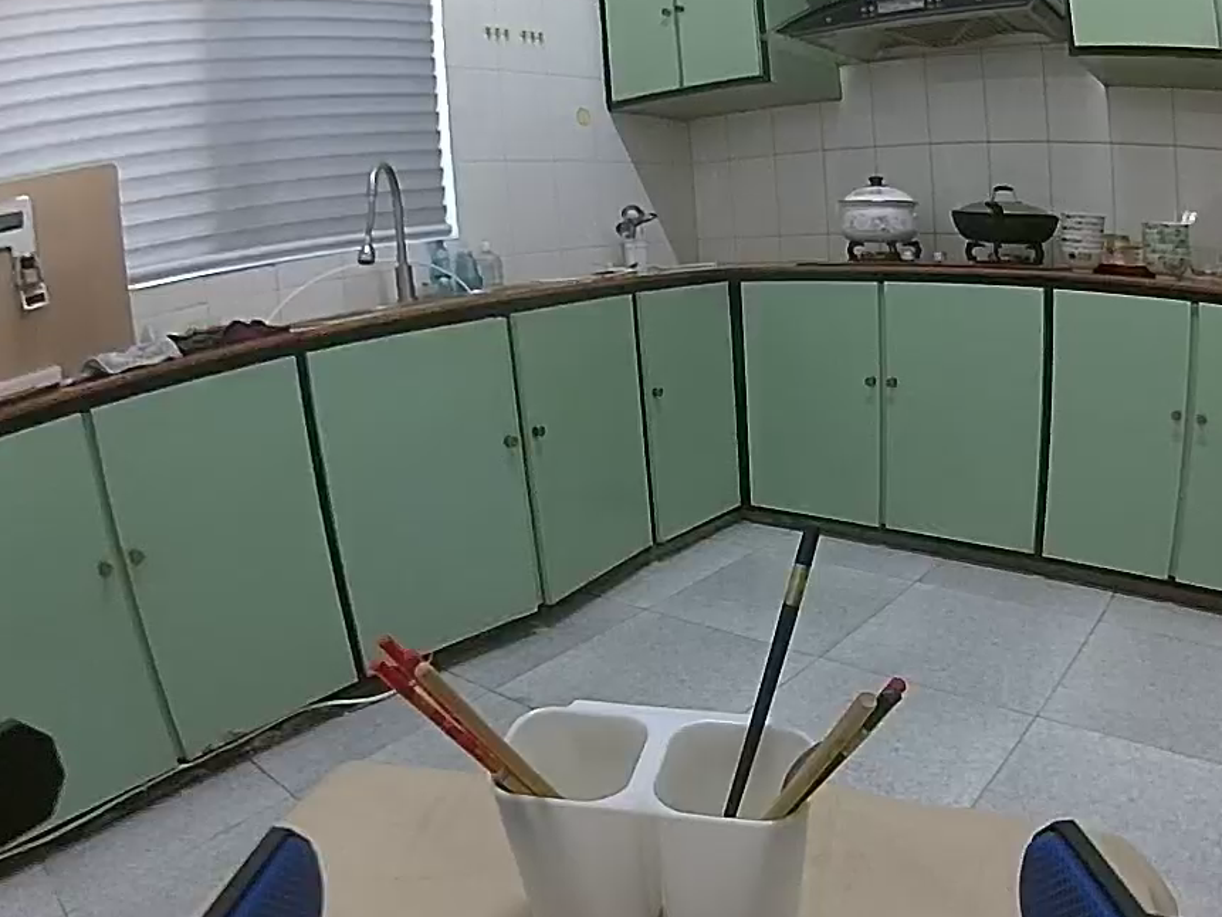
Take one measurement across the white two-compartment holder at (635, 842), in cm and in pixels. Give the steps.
True size ~ 13.9 cm
Edge pixels: (504, 825), (804, 851)
Apparent size = sqrt((804 - 504)**2 + (851 - 825)**2) = 301 px
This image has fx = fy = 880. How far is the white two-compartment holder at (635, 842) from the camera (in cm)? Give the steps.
Distance = focal length * true size / apparent size = 880 * 13.9 / 301 = 40.6 cm
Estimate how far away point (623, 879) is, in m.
0.404
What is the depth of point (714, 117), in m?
2.849
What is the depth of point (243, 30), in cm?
164.9
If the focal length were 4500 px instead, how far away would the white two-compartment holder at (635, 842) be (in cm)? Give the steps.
Distance = focal length * true size / apparent size = 4500 * 13.9 / 301 = 207.8 cm
